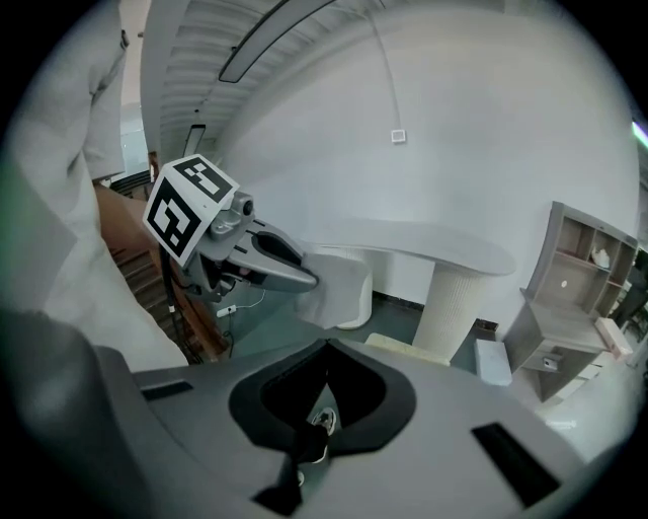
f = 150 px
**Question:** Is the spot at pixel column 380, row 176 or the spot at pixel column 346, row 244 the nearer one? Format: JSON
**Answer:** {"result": "spot at pixel column 346, row 244"}

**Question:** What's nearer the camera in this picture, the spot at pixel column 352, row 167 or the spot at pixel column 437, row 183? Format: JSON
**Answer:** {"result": "spot at pixel column 437, row 183"}

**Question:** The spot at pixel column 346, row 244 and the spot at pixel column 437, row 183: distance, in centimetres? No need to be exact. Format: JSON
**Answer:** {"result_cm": 72}

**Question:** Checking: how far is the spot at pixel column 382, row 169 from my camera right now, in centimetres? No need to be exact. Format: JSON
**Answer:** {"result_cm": 94}

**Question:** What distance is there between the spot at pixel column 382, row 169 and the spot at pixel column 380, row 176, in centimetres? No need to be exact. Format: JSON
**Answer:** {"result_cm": 5}

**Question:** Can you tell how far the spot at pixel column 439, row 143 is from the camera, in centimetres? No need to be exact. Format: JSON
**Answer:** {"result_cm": 65}

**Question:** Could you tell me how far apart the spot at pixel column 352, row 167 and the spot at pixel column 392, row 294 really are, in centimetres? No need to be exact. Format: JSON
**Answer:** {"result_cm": 112}

